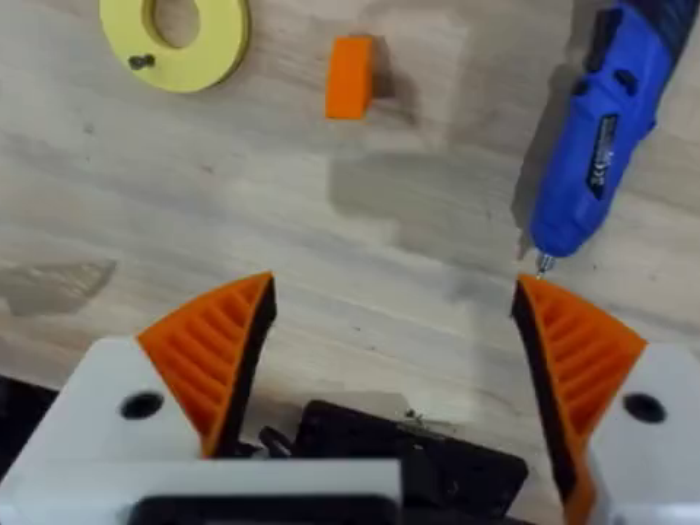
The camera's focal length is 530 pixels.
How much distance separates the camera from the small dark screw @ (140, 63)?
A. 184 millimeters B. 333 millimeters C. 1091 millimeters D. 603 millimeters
B
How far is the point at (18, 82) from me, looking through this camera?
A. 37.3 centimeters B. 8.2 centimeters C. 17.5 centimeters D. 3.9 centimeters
A
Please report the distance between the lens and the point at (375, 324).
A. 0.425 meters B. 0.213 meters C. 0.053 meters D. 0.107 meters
A
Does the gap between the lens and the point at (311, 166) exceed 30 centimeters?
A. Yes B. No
A
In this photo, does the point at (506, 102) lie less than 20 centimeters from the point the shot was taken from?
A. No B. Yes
A
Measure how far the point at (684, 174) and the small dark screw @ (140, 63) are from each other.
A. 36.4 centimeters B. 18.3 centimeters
A
